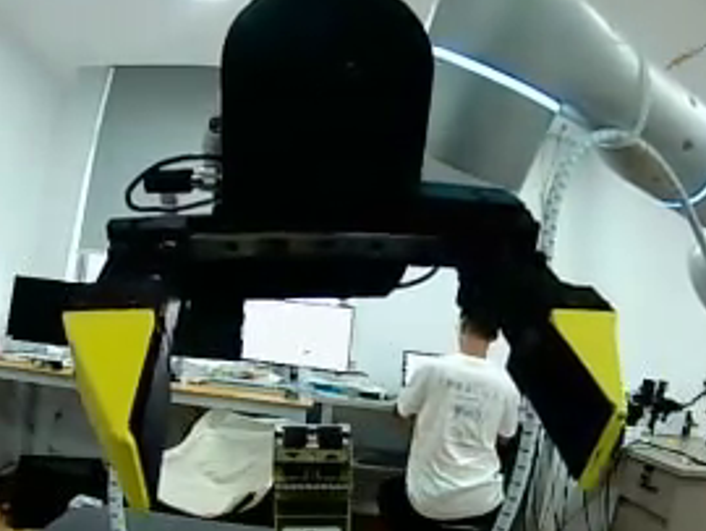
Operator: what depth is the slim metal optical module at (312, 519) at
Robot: Approx. 0.10 meters
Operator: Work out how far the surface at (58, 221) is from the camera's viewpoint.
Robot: Approx. 3.03 meters
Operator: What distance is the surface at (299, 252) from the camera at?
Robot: Approx. 0.18 meters
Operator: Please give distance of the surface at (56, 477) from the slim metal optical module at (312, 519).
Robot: Approx. 2.59 meters
